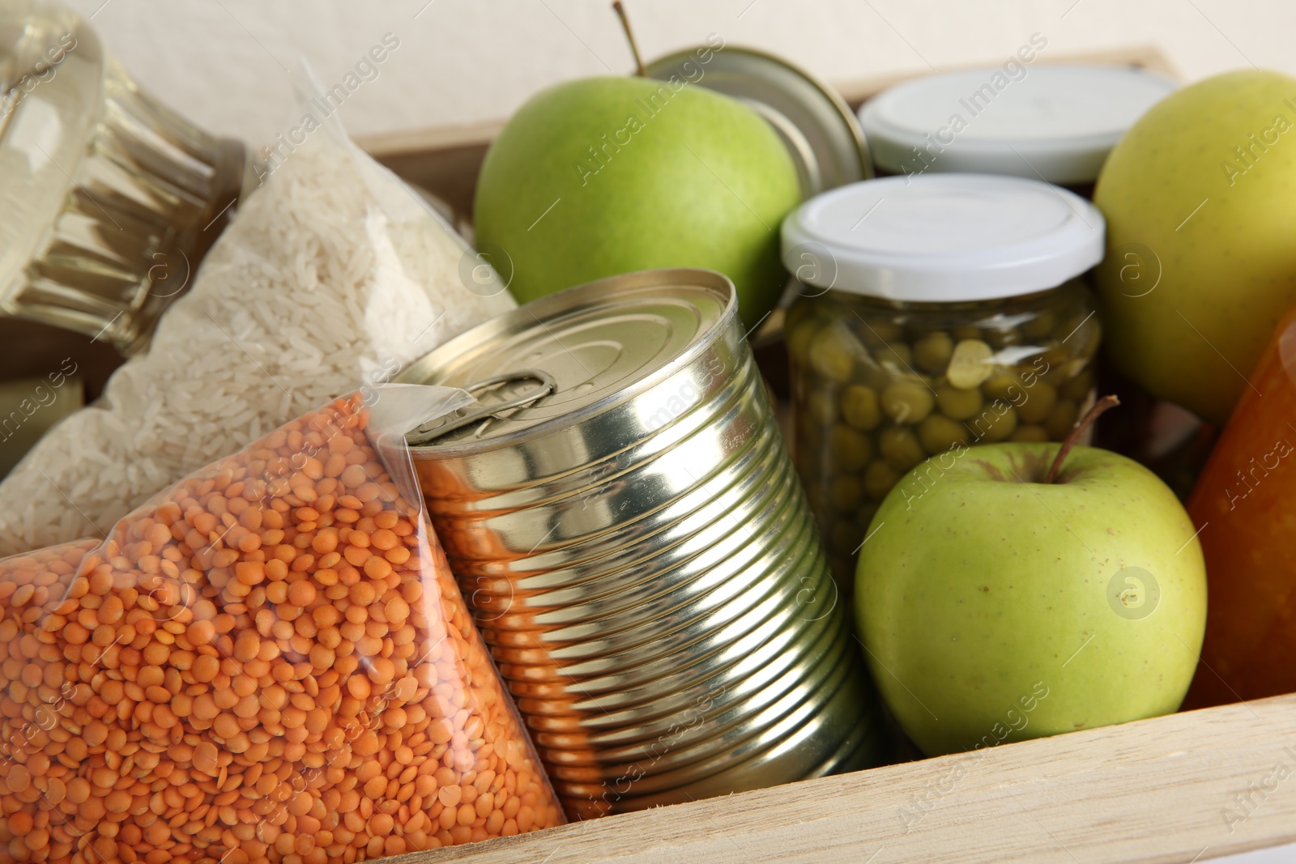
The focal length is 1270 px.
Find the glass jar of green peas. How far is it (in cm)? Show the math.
Location: (931, 333)
Endpoints: (807, 488), (1047, 185)
Span in the image = √((1047 − 807)² + (488 − 185)²) = 387 px
Actual span ≈ 9.2 cm
Distance = focal length × actual span / span in the image = 1270 × 9.2 / 387 = 30.2 cm
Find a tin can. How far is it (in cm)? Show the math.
Location: (641, 548)
Endpoints: (539, 300), (742, 789)
Span in the image = √((742 − 539)² + (789 − 300)²) = 529 px
Actual span ≈ 10.6 cm
Distance = focal length × actual span / span in the image = 1270 × 10.6 / 529 = 25.4 cm
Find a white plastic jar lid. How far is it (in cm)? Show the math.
Location: (943, 239)
Endpoints: (784, 241), (1103, 233)
Span in the image = √((1103 − 784)² + (241 − 233)²) = 319 px
Actual span ≈ 7.4 cm
Distance = focal length × actual span / span in the image = 1270 × 7.4 / 319 = 29.5 cm
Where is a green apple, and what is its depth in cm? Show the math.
Location: (1029, 596)
Endpoints: (859, 617), (1203, 576)
Span in the image = √((1203 − 859)² + (617 − 576)²) = 346 px
Actual span ≈ 7.2 cm
Distance = focal length × actual span / span in the image = 1270 × 7.2 / 346 = 26.4 cm
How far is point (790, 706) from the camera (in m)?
0.27
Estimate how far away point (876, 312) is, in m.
0.30
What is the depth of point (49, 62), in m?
0.32
